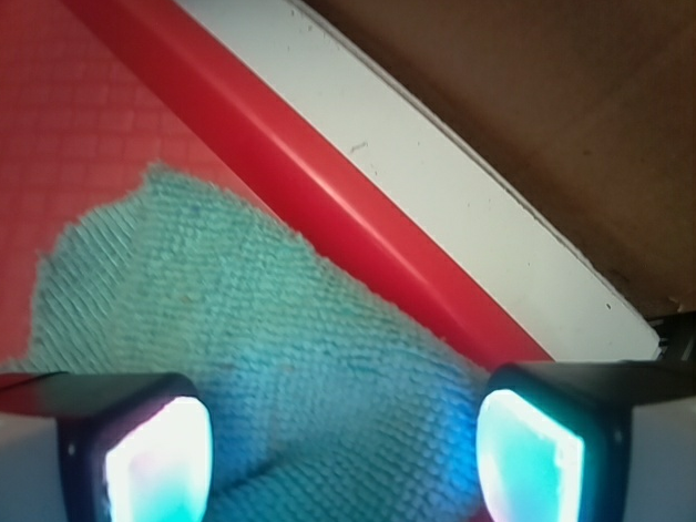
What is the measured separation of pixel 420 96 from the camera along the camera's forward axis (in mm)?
122

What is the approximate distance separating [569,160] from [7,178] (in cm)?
15.8

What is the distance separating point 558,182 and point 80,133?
14.1 centimetres

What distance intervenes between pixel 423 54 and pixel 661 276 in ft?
0.33

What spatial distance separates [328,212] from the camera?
0.284 ft

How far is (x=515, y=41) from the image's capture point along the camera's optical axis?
93mm

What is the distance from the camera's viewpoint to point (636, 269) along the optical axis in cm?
11.5

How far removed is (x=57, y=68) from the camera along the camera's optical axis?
0.10m

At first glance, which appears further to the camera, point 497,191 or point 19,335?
point 497,191

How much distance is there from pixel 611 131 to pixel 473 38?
4.4 centimetres

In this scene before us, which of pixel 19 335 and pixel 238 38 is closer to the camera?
pixel 19 335

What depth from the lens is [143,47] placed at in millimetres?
92

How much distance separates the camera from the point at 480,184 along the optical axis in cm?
11.9

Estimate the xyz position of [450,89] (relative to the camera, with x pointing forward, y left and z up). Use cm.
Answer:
(11.5, -3.2, 5.4)

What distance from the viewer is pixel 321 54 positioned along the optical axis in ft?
0.39

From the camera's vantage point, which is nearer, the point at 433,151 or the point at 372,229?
the point at 372,229

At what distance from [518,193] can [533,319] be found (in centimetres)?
4.1

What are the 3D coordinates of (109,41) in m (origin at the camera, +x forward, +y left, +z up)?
(0.099, 0.070, 0.065)

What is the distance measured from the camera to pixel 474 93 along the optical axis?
4.36 inches

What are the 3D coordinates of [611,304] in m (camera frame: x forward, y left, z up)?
(0.118, -0.086, -0.014)
